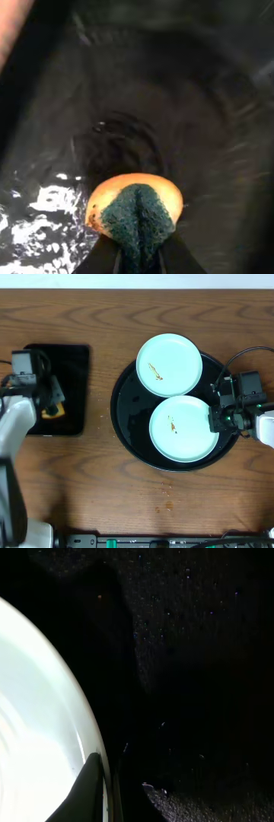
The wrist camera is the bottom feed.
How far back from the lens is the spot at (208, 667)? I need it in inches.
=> 3.6 inches
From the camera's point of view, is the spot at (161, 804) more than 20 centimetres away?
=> no
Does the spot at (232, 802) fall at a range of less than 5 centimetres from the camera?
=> no
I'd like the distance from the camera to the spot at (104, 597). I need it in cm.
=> 9.4 centimetres
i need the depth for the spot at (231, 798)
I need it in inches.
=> 3.8 inches
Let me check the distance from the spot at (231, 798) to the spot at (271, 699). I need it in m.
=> 0.039 metres
